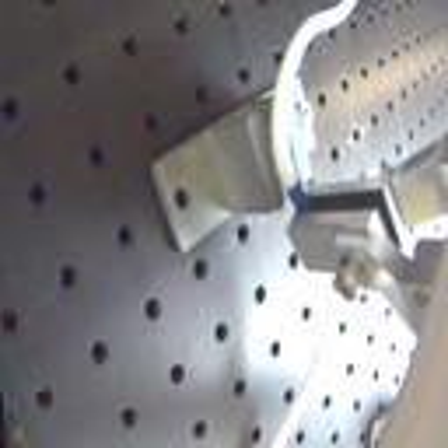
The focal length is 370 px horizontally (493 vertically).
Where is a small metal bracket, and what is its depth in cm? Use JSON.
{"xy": [218, 173], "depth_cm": 15.6}
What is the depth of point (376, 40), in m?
0.235
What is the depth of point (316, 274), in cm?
19.9
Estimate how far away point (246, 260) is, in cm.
17.0
